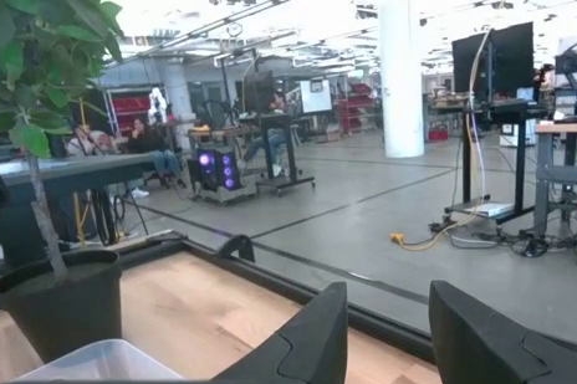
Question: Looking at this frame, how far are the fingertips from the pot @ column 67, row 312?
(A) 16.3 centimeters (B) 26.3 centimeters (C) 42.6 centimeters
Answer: (C) 42.6 centimeters

